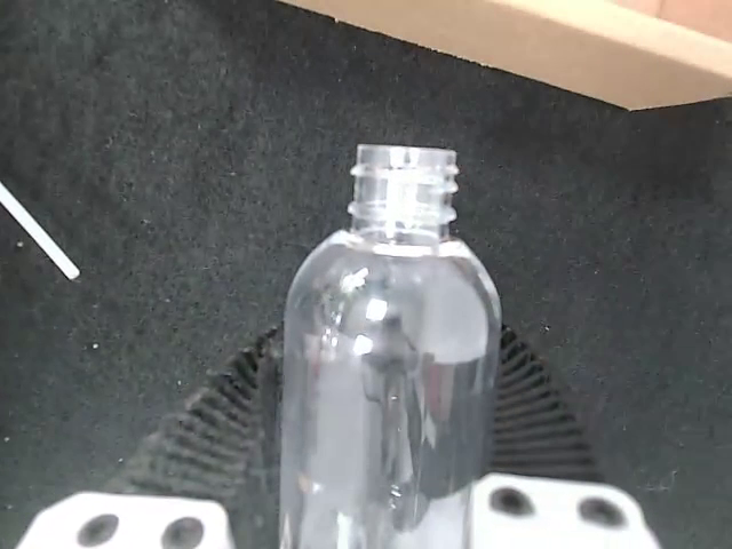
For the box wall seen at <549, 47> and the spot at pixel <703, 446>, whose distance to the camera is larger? The spot at pixel <703, 446>
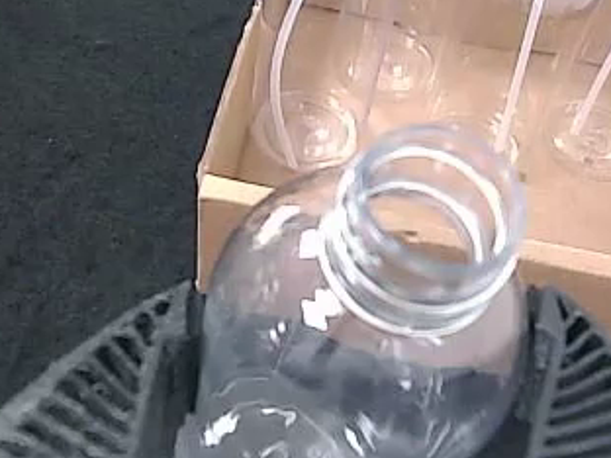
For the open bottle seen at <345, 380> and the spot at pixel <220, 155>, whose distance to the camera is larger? The spot at pixel <220, 155>
